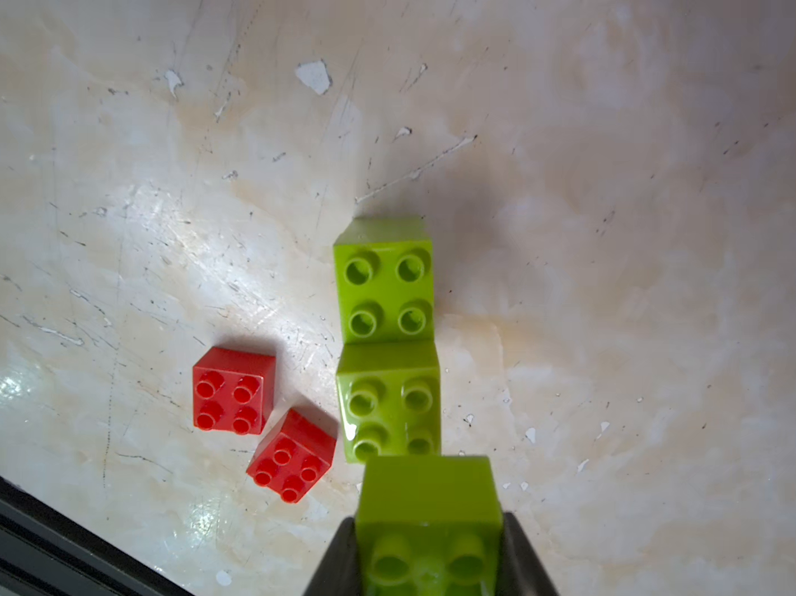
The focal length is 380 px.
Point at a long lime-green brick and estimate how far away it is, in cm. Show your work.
Position in the image: (389, 373)
Opposite edges: (339, 404), (439, 399)
Size in pixels = sqrt((439 - 339)^2 + (404 - 399)^2) = 100 px
Real size: about 3.1 cm
Depth = focal length * real size / size in pixels = 380 * 3.1 / 100 = 11.8 cm
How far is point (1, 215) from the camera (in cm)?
16.1
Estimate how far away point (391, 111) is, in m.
0.157
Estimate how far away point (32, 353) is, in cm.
18.3
